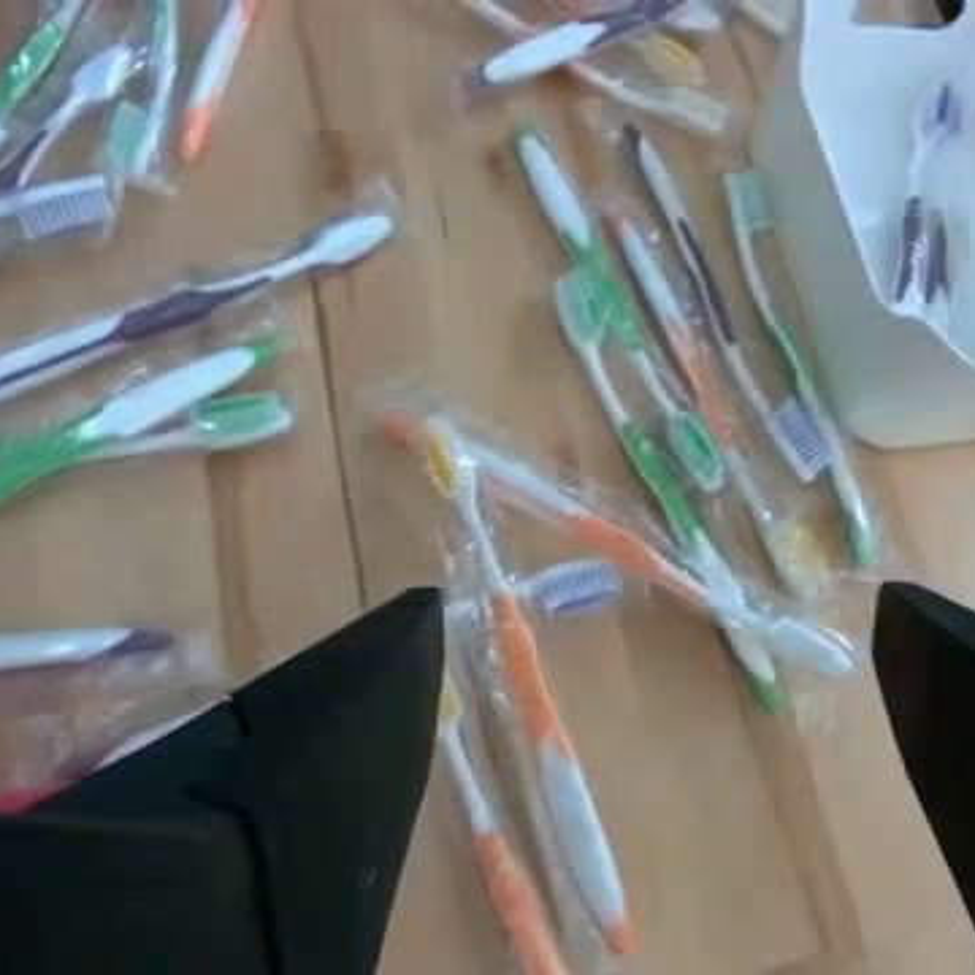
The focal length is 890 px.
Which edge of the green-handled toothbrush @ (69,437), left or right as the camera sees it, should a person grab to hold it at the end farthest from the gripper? left
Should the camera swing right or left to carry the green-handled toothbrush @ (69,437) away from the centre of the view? right
